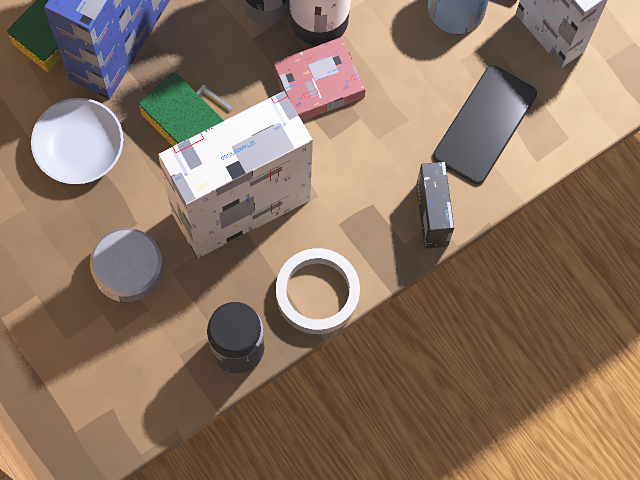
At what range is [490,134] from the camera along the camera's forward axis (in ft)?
6.33

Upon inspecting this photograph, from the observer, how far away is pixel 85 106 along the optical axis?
1919 mm

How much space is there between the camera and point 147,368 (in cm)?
184.3

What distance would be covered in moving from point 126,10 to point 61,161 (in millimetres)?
211

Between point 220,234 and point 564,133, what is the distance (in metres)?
0.45

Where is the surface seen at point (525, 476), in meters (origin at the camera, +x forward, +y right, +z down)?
(2.478, 0.327, 0.377)

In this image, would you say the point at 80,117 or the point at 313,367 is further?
the point at 313,367

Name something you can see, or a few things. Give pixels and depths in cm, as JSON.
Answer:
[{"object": "can", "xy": [126, 265], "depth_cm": 184.3}, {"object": "hex key", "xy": [214, 97], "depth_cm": 193.8}]

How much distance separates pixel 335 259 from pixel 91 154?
13.03 inches

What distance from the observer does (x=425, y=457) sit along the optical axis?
2484 millimetres

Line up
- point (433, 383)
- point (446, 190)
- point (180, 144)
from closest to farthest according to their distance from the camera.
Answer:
1. point (180, 144)
2. point (446, 190)
3. point (433, 383)

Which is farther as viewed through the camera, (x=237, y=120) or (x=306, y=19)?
(x=306, y=19)

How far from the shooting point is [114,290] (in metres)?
1.83

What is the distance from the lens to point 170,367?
1844mm

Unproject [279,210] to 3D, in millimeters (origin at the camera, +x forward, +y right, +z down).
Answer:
(1878, -49, -36)

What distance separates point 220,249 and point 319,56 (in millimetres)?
272

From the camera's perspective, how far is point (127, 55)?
6.308 feet

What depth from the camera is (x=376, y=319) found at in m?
2.55
